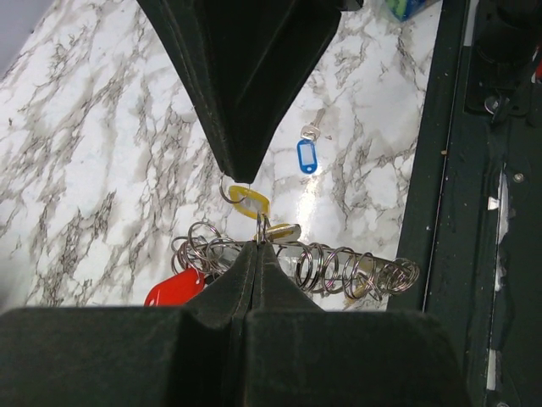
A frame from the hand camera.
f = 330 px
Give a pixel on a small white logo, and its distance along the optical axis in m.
I don't see any small white logo in this image.
depth from camera for the surface at (x=131, y=69)
That's 0.54 m.
Please tell me the depth of the surface at (x=450, y=54) as seen from the camera.
Depth: 0.45 m.
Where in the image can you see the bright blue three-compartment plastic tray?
The camera can't see the bright blue three-compartment plastic tray from here.
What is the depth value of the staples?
I can't tell, because I don't see any staples.
